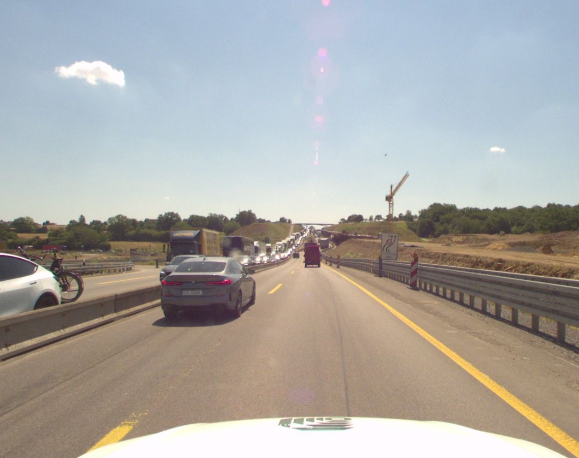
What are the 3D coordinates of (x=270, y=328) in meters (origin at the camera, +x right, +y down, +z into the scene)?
(-0.35, 1.95, 8.88)

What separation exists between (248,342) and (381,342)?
7.31 feet

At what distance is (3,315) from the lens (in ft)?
25.9

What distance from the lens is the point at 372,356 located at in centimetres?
615

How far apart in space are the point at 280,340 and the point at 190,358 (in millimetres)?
1829

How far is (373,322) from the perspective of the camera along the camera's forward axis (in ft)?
31.0

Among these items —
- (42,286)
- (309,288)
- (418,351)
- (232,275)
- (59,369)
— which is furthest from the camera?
(309,288)

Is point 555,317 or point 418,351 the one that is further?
point 555,317

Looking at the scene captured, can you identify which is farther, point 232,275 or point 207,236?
point 207,236

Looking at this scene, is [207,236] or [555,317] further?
[207,236]

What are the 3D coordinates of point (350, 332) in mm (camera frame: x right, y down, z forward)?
(1174, 1915, 8254)

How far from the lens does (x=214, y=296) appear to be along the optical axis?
9081 mm

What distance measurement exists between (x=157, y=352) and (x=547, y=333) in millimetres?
7066

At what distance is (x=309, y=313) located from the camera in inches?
431

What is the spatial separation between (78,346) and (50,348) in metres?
0.40

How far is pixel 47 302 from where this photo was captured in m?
9.12

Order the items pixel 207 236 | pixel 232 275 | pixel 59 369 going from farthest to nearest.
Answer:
pixel 207 236, pixel 232 275, pixel 59 369

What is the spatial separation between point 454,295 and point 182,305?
31.2 ft

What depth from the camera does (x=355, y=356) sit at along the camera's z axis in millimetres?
6330

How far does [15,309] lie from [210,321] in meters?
3.64

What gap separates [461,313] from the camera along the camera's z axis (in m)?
10.8

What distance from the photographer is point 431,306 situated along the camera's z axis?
40.2 feet

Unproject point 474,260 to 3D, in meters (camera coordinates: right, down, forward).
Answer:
(15.09, 2.56, 35.47)
